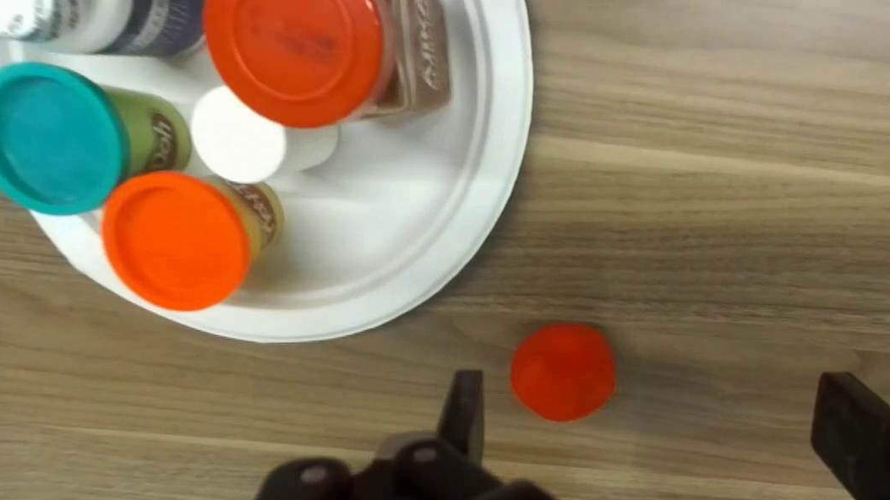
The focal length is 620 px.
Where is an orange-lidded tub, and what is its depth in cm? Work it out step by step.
Location: (176, 240)
Edges: (181, 310), (199, 178)
Size in the image = sqrt((199 - 181)**2 + (310 - 178)**2) = 133 px
Physical size ~ 5.0 cm
Distance from the camera = focal length * physical size / size in the image = 620 * 5.0 / 133 = 23.3 cm
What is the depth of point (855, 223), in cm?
27.0
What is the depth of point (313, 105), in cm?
15.5
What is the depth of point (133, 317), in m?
0.294
